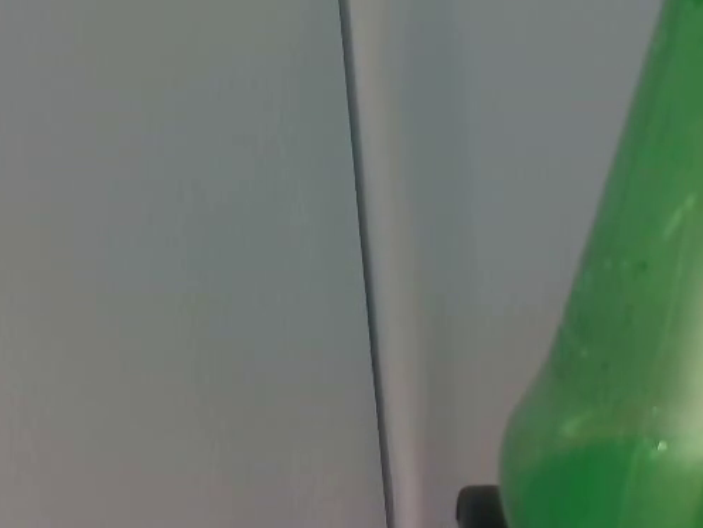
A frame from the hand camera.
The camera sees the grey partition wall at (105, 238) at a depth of 23.6 cm.
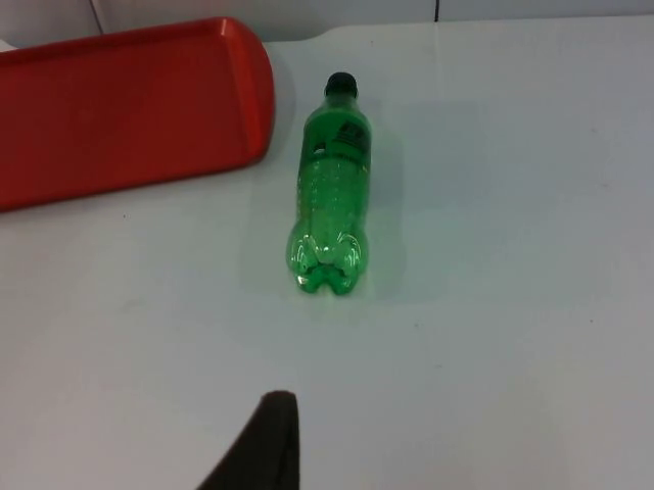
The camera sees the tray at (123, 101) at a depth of 65.8 cm.
